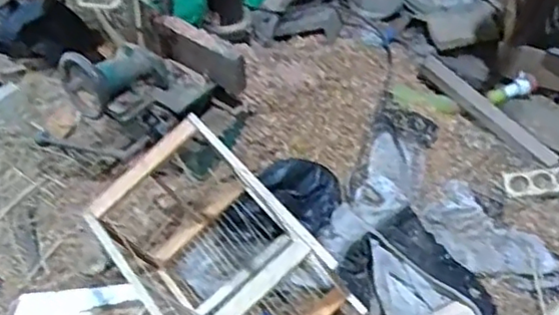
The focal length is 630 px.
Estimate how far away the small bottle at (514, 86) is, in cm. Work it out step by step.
Edges: (491, 103), (534, 77)
Physical size ≈ 10.9 cm
Apparent size = sqrt((534 - 491)^2 + (103 - 77)^2) = 50 px
Depth = focal length * physical size / apparent size = 630 * 10.9 / 50 = 137.3 cm
